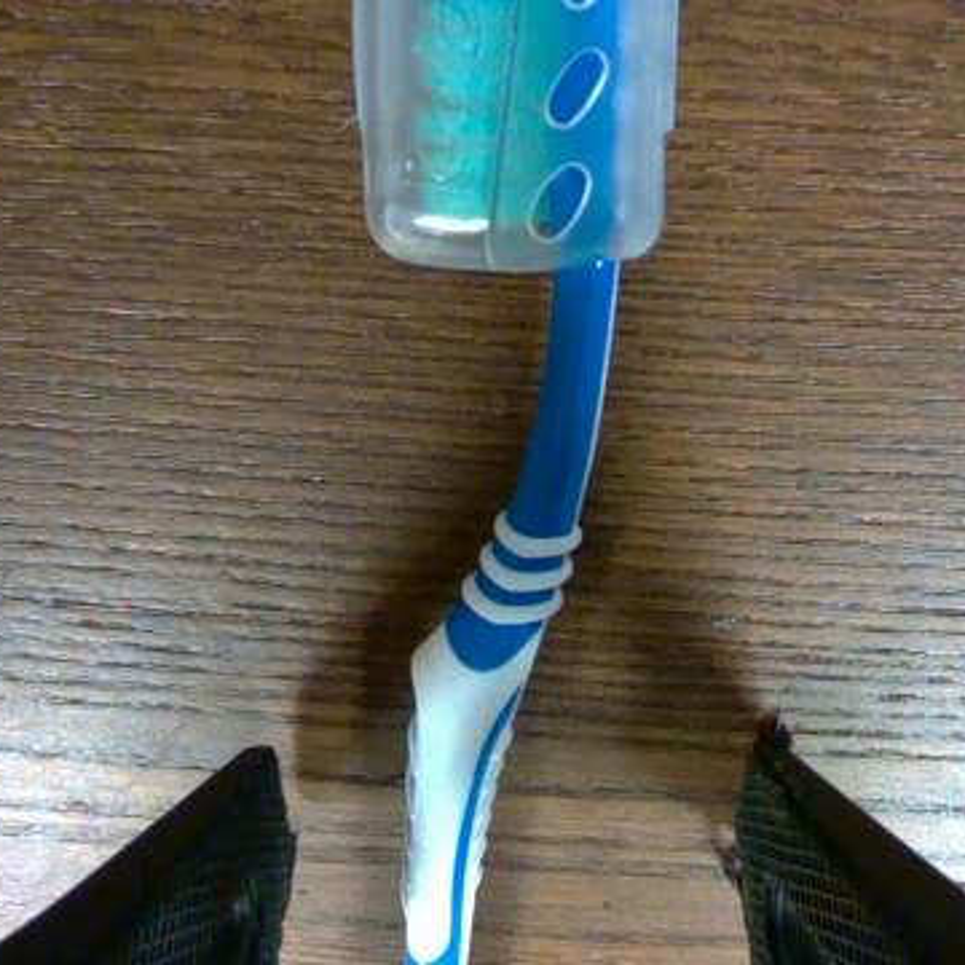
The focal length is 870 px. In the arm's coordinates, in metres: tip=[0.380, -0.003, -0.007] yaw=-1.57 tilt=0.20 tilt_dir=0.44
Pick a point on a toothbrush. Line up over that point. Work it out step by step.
Toothbrush: pixel (513, 89)
Going straight down, the gripper lands at: (511, 790)
Error right in the image ≈ 0.001 m
Error up in the image ≈ 0.069 m
Image right, in the arm's axes = (cos(yaw), sin(yaw)) = (cos(-1.57), sin(-1.57)) = (0.001, -1.000)
Image up, in the arm's axes = (-sin(yaw), cos(yaw)) = (1.000, 0.001)
Move = error right · image right + error up · image up = 0.001 · (0.001, -1.000) + 0.069 · (1.000, 0.001) = (0.069, -0.001) m
Goal = tip + move = (0.380, -0.003) + (0.069, -0.001) = (0.449, -0.004) m
Distance to move = √(0.069² + (-0.001)²) = 0.069 m
Lined up before moving (within 0.02 m)? 0.069 ≥ 0.02, so no
